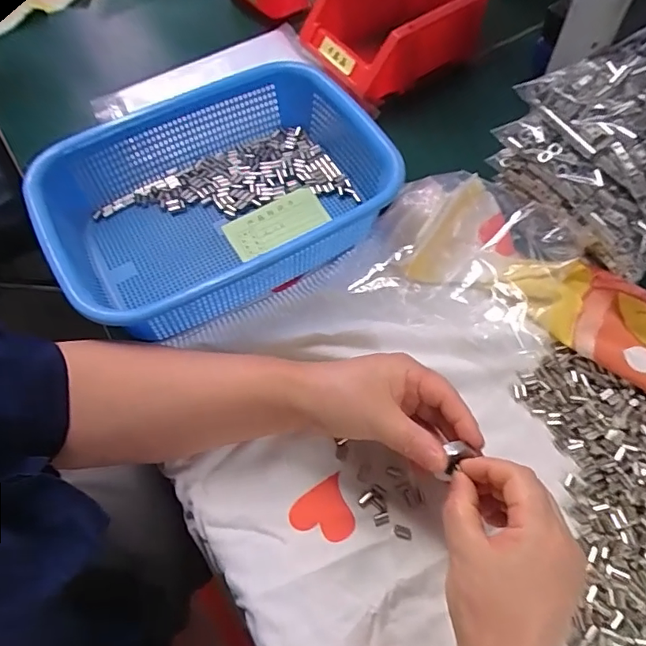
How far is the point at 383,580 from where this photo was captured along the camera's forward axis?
0.345 m

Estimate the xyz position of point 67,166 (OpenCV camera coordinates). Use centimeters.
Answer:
(-22.5, -13.8, 45.4)

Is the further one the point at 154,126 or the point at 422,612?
the point at 154,126

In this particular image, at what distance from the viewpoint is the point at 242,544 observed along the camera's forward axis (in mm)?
355

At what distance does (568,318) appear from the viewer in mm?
412

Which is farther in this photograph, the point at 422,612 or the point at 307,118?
the point at 307,118

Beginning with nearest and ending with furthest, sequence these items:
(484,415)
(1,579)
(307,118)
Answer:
(1,579) → (484,415) → (307,118)

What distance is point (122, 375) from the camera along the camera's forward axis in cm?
35.1

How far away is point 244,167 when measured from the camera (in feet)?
1.691

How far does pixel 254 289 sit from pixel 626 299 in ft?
1.015

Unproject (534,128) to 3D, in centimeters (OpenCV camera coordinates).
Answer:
(16.7, -15.4, 40.8)

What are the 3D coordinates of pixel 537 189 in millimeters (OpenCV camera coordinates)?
(180, -113, 434)

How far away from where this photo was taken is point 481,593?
0.862 feet

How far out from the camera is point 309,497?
1.220 feet

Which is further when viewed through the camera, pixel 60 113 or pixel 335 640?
pixel 60 113

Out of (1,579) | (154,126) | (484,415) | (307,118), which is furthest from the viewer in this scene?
(307,118)

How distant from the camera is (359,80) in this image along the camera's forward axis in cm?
54.5

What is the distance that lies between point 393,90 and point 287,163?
0.555 feet

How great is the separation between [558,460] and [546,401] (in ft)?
0.149

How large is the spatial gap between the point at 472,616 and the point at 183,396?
21.4 centimetres

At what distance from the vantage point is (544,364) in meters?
0.421

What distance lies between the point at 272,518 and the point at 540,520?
181 mm

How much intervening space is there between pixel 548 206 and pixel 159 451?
14.23 inches
